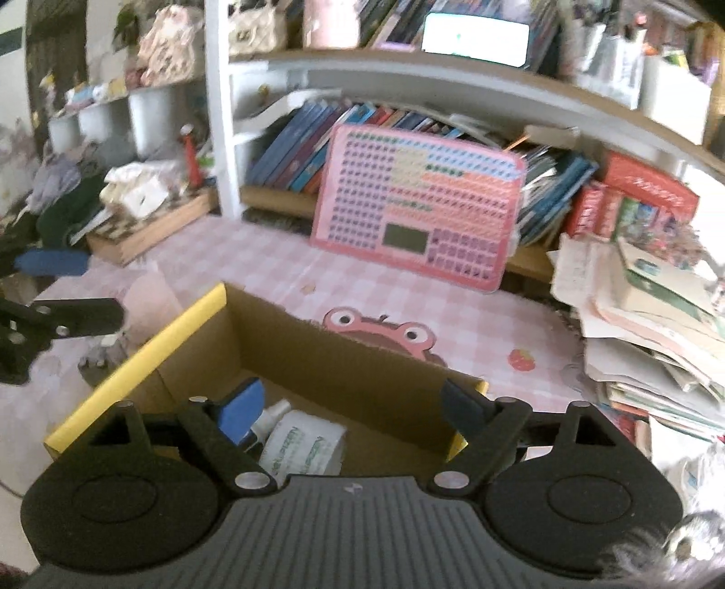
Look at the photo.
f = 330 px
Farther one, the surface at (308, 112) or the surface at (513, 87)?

The surface at (308, 112)

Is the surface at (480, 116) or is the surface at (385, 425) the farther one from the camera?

The surface at (480, 116)

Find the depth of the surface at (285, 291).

About 47.7 cm

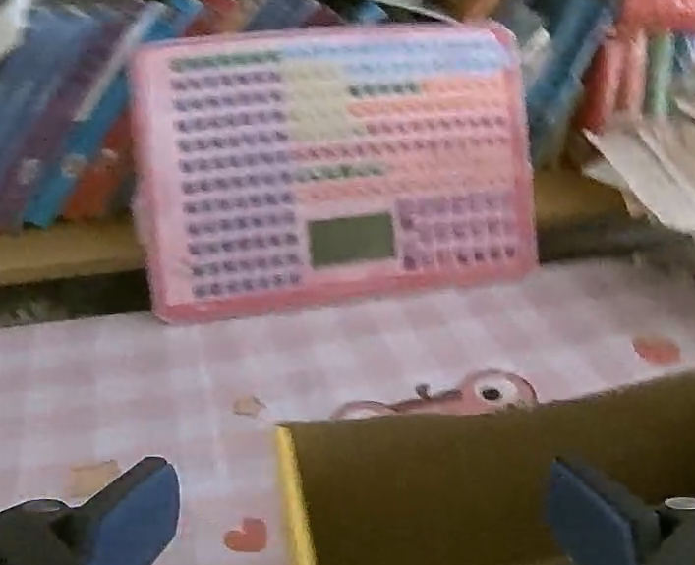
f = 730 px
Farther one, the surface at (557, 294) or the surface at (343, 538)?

The surface at (557, 294)

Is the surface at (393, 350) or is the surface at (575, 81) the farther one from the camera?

The surface at (575, 81)

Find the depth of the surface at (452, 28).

About 58.1 cm

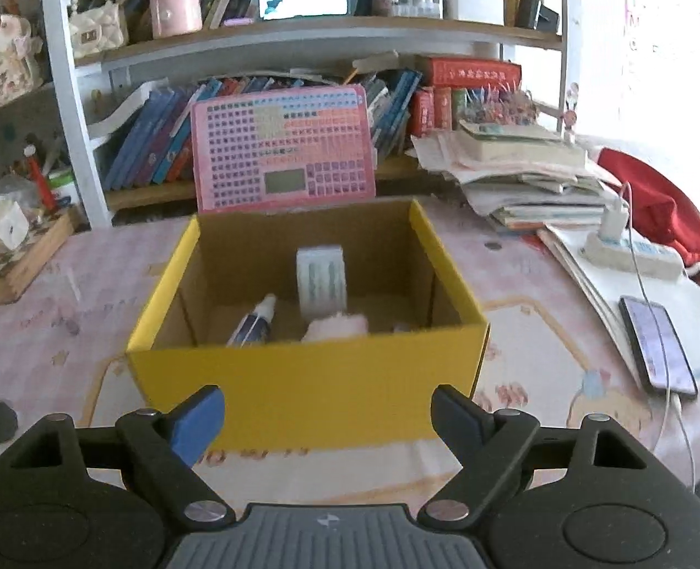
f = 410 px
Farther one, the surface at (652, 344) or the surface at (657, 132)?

The surface at (657, 132)

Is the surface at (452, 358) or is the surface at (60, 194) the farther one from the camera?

The surface at (60, 194)

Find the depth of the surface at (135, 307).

About 47.5 cm

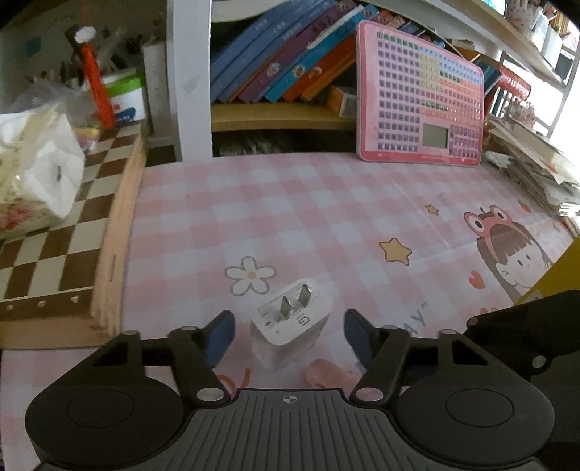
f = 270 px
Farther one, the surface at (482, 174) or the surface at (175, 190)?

The surface at (482, 174)

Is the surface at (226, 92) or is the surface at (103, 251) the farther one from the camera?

The surface at (226, 92)

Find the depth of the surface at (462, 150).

About 41.2 cm

